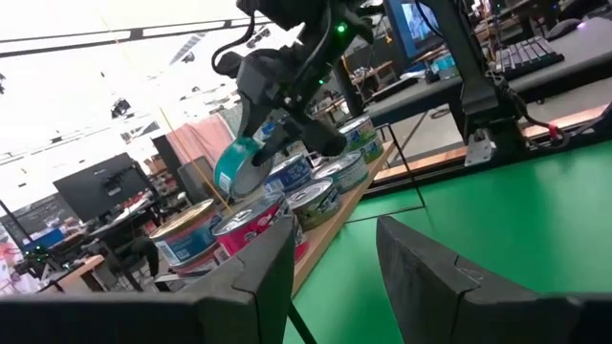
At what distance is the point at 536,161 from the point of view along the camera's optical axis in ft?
1.803

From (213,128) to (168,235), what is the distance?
5193mm

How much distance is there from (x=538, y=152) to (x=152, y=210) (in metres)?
3.351

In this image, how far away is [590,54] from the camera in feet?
2.408

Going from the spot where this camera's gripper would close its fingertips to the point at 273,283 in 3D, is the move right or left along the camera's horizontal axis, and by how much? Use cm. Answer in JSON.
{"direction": "left", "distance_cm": 1.8}

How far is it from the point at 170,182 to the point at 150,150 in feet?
1.983

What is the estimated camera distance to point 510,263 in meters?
0.374

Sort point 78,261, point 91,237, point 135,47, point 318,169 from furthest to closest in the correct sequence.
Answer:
point 135,47
point 91,237
point 78,261
point 318,169

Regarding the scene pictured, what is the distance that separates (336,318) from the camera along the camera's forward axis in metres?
0.441

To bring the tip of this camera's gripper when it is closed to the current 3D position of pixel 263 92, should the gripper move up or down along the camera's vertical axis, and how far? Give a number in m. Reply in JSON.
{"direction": "up", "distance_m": 0.111}

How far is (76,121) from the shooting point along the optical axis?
4.255 m

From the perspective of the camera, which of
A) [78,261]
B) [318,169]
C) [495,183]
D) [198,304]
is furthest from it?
[78,261]

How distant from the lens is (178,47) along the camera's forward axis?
4.829 meters

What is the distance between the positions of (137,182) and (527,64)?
3168 millimetres

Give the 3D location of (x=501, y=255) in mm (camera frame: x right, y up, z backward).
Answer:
(246, -103, -392)

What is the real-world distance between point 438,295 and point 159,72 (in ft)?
17.931

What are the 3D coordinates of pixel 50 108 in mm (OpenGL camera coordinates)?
(-3441, 886, -4079)

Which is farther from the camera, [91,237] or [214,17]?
[214,17]

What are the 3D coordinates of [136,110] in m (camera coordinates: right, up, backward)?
(-2.596, 0.973, -4.633)

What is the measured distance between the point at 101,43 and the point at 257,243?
17.742ft

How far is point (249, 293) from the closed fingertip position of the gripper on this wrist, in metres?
0.057

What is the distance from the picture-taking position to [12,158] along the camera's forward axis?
386.3 cm

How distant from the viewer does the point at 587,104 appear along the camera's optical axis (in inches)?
29.43

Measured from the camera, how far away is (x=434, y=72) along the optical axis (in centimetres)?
94.9

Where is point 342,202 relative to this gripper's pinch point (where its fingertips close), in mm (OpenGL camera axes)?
(35, -17, -300)

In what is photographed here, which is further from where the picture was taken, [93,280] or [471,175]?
[93,280]

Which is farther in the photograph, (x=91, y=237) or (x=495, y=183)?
(x=91, y=237)
